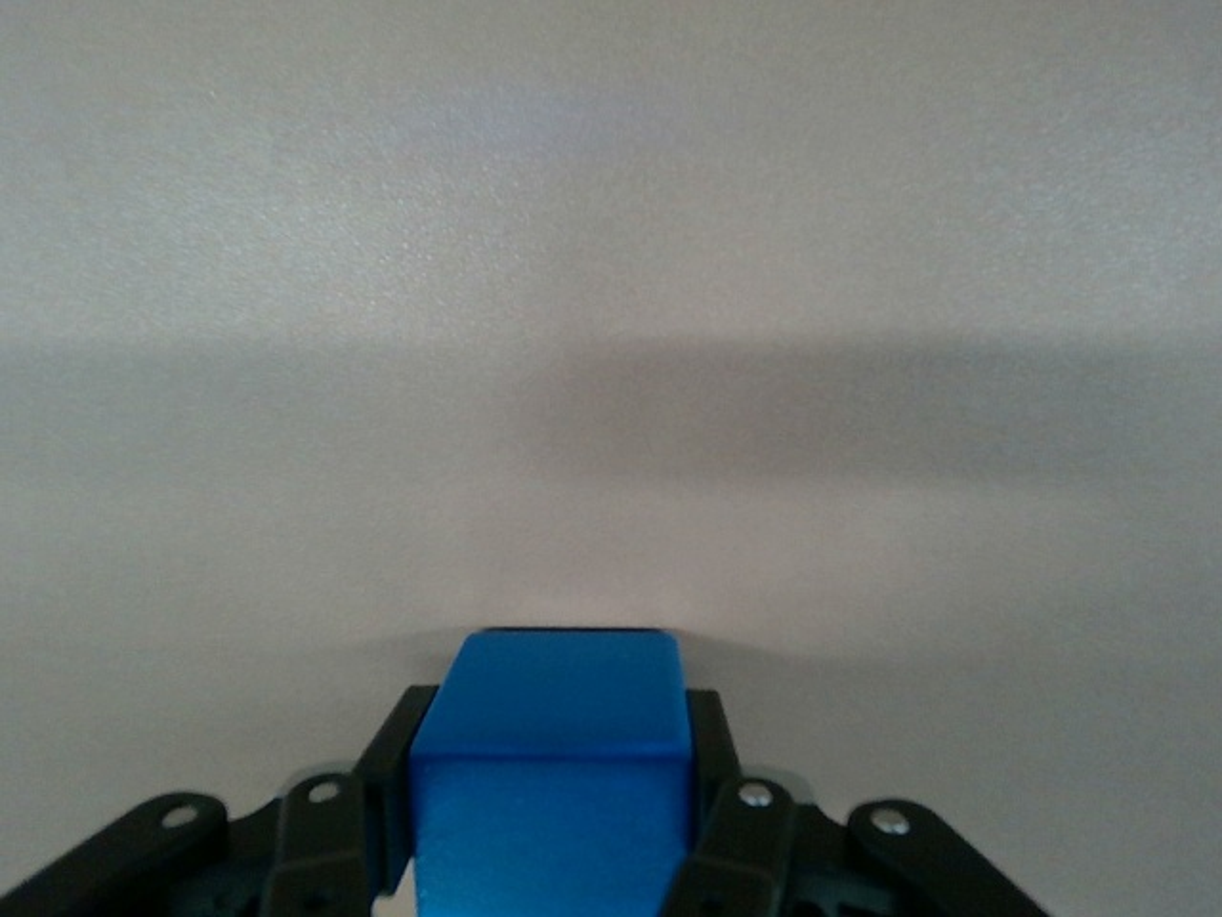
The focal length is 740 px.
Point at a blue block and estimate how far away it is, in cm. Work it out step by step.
Pixel: (554, 740)
Edge pixels: (411, 773), (692, 773)
Span in pixels = 692 - 411 = 281 px
Real span ≈ 4.7 cm
Distance = focal length · real span / span in pixels = 740 · 4.7 / 281 = 12.4 cm
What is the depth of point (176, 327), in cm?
16.4
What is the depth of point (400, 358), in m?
0.162
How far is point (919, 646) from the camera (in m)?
0.168
